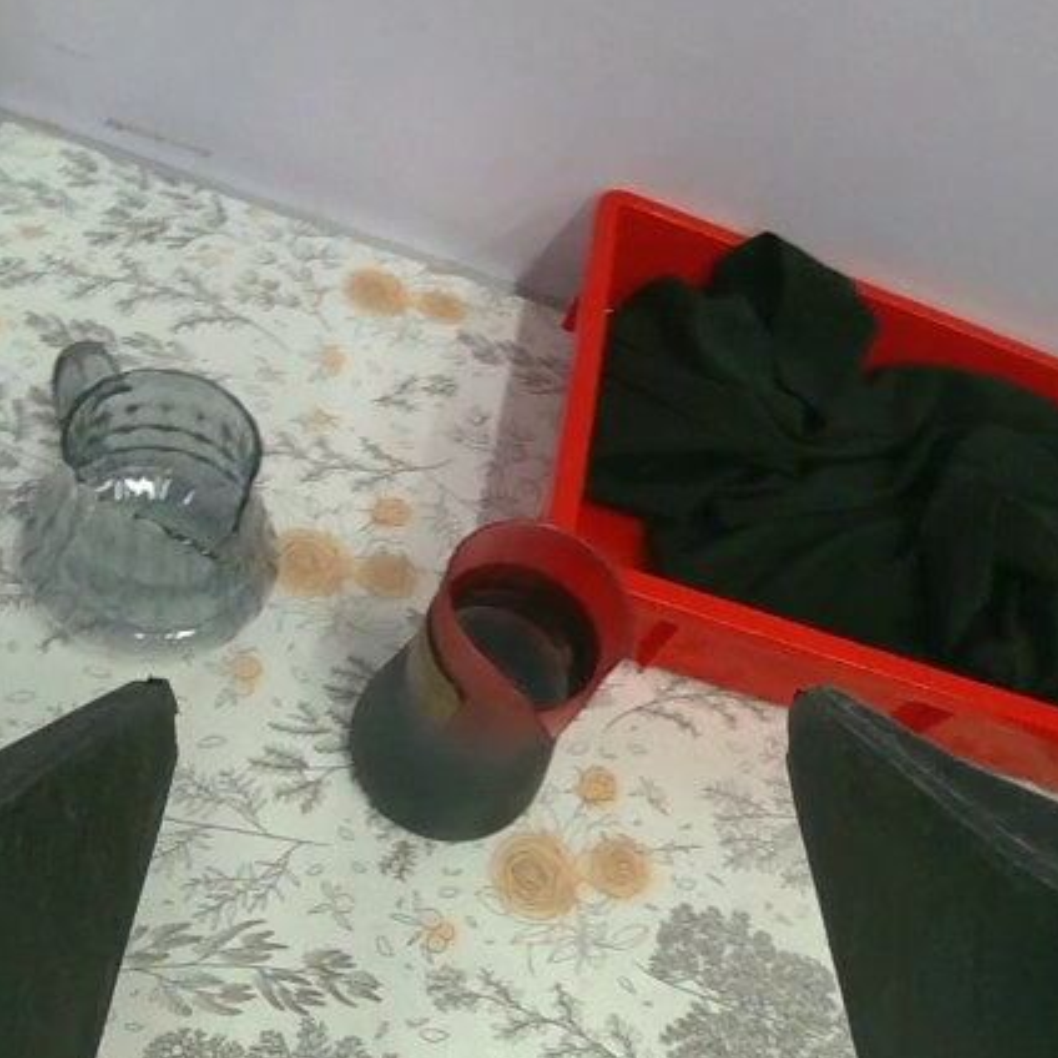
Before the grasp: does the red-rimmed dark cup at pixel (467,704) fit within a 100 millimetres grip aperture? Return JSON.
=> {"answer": true}
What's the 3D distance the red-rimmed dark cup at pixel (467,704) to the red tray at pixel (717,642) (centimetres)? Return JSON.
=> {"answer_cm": 17.4}
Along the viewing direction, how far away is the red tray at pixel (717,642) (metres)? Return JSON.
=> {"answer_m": 0.516}
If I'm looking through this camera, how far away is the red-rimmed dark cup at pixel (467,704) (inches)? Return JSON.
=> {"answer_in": 15.2}
